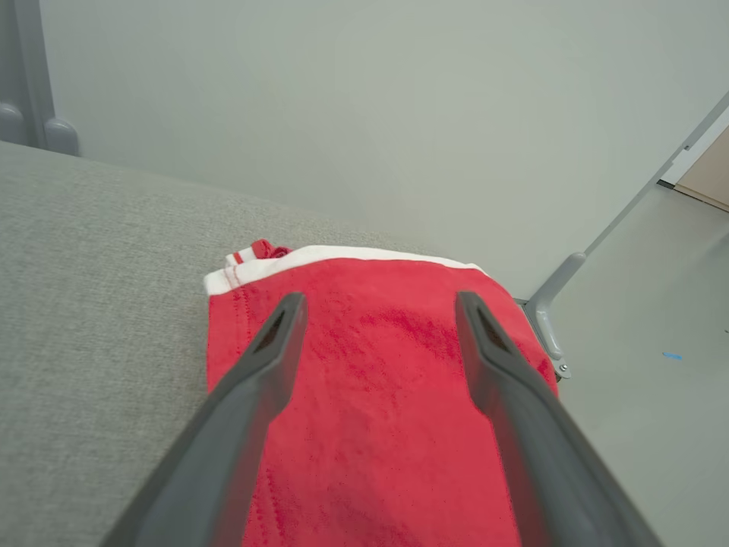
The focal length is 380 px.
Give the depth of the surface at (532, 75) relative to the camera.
The surface at (532, 75) sits about 54 centimetres away.
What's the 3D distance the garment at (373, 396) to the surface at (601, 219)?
77 centimetres
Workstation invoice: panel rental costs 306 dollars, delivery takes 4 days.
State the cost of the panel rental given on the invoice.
306 dollars
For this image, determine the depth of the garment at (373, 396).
15 centimetres, roughly.
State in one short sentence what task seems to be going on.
The gripper seems to be handling or folding a red cloth with a white edge.
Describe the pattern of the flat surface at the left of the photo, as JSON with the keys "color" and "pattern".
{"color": "grey", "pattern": "fine speckles"}
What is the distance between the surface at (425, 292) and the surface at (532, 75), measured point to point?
About 50 centimetres apart.
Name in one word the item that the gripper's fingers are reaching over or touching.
Cloth
